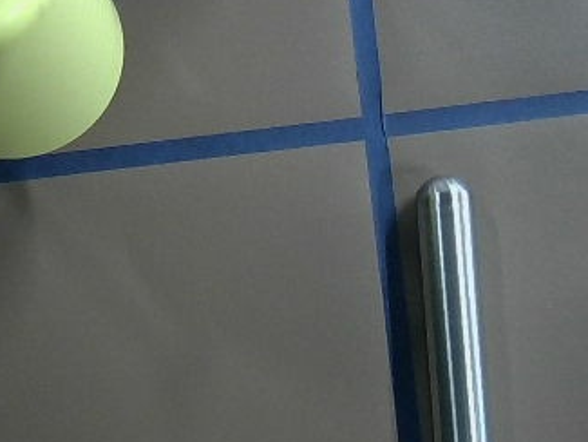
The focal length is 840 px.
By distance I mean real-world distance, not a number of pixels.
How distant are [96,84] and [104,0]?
0.025 meters

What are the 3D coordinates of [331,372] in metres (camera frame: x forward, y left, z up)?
(0.355, -0.016, -0.064)

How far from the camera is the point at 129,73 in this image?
35.9 cm

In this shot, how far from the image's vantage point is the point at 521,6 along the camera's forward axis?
0.358m

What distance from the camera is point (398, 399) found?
1.162 feet

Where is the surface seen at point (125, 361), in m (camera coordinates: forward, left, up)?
(0.356, 0.072, -0.060)

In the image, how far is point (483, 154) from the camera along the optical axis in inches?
14.04

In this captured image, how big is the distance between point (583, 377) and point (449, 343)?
63mm

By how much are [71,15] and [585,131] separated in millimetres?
223

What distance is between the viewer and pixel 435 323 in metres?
0.343

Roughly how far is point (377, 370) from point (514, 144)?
4.40 inches

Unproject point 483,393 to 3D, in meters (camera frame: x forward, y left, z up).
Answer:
(0.343, -0.078, -0.071)

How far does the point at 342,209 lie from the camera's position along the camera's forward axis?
1.170ft

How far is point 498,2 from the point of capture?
14.11 inches

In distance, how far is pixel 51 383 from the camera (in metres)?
0.356

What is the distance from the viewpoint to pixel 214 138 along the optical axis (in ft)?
1.176

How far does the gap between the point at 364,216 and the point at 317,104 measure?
5.1cm

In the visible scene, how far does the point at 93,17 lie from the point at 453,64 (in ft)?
0.553
